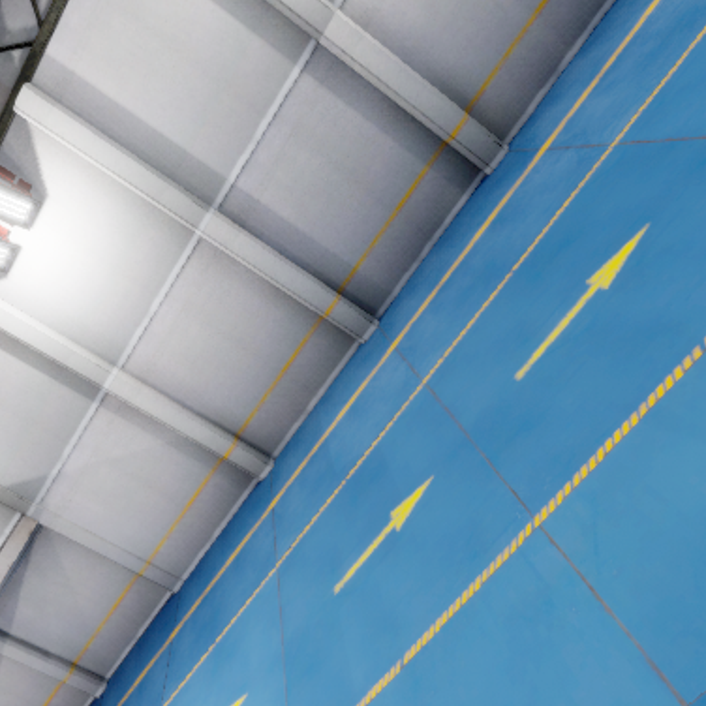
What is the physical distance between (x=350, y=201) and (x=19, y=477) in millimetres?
9484

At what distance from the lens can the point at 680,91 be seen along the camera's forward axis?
8299 millimetres

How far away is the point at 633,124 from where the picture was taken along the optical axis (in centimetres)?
878

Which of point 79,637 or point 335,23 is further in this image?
point 79,637

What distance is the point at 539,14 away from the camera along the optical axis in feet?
39.0

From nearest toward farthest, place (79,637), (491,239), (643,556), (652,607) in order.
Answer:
(652,607), (643,556), (491,239), (79,637)

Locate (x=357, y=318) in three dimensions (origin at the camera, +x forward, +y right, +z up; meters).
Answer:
(12.66, 0.01, 0.67)

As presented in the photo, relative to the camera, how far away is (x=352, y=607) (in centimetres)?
738

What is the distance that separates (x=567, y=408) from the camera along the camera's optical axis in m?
6.39

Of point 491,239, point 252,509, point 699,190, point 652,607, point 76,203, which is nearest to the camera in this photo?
point 652,607

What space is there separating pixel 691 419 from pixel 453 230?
774 centimetres

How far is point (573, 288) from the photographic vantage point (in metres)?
7.62

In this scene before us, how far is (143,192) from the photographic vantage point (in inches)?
443

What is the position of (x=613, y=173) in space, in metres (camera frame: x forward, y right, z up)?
(8.46, 3.19, 2.22)

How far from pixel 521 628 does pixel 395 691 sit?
1.61m

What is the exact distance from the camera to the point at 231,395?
1291cm

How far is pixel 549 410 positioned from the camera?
6.61 metres

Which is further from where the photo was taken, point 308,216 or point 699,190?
point 308,216

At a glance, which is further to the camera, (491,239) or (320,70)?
(320,70)

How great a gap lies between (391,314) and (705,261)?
683cm

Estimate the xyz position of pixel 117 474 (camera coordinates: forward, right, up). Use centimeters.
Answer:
(1298, -545, -280)

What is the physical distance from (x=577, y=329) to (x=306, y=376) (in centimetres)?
697

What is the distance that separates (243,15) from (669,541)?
10.6 meters
